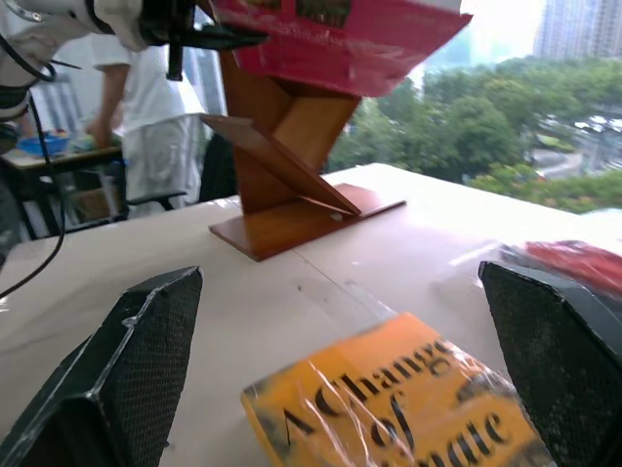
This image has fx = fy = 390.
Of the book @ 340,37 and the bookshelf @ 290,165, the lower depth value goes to the book.
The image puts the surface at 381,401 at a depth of 21.5 cm.
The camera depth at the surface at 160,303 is 7.7 cm.
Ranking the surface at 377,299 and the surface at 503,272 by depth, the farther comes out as the surface at 377,299.
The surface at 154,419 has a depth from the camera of 6.9 cm.
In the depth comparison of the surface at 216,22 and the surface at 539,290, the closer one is the surface at 539,290.
